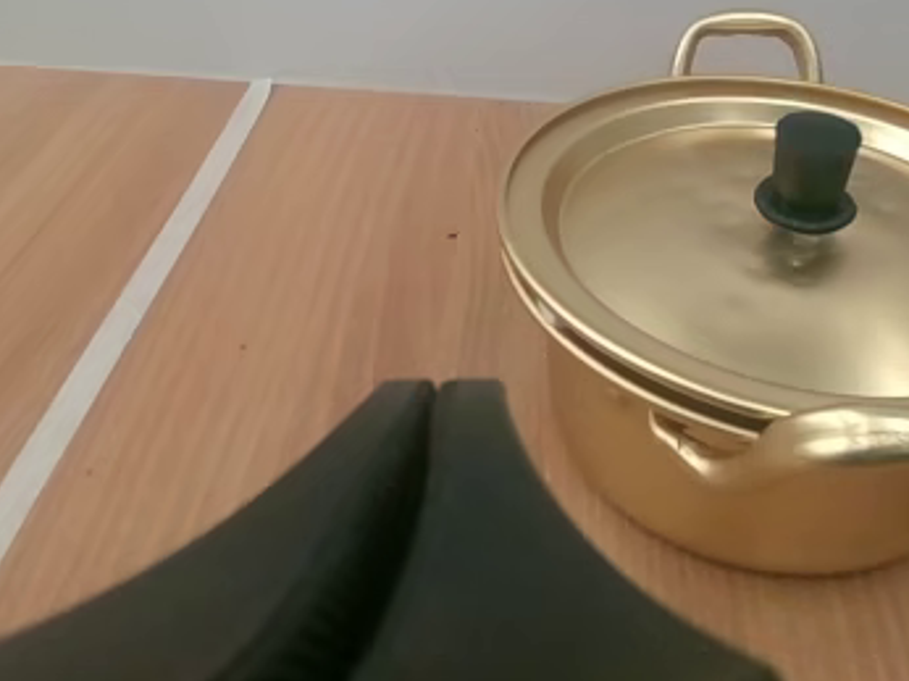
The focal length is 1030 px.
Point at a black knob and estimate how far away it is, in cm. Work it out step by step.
Position in the image: (807, 169)
Endpoints: (803, 232), (812, 111)
Apparent size = √((812 - 803)² + (232 - 111)²) = 121 px
Actual size ≈ 3.4 cm
Distance from the camera = focal length · actual size / apparent size = 1030 · 3.4 / 121 = 28.9 cm
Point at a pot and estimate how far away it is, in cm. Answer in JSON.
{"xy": [818, 377], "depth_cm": 23.9}
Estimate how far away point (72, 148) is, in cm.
43.7
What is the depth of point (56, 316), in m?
0.344
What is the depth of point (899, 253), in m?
0.278
